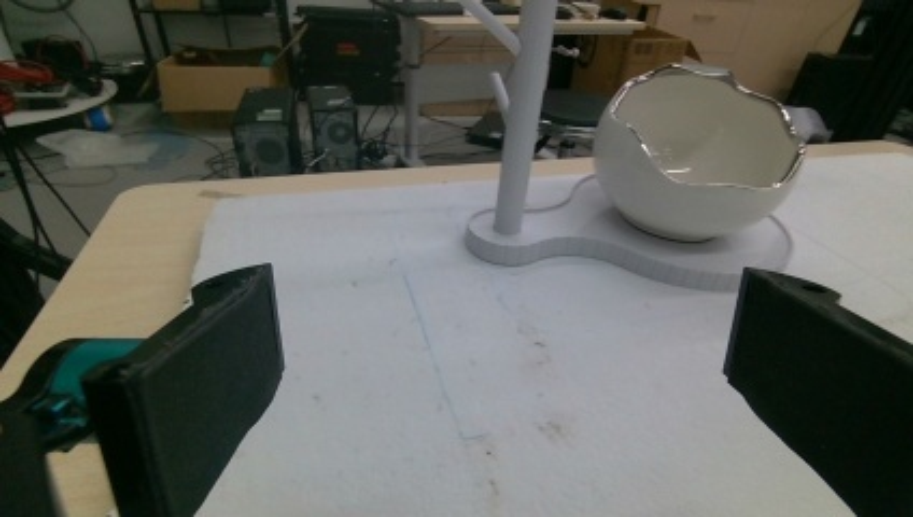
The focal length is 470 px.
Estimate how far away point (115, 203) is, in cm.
40.2
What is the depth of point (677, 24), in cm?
245.7
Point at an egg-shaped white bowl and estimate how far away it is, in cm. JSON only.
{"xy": [698, 147], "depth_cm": 37.4}
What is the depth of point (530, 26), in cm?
25.9
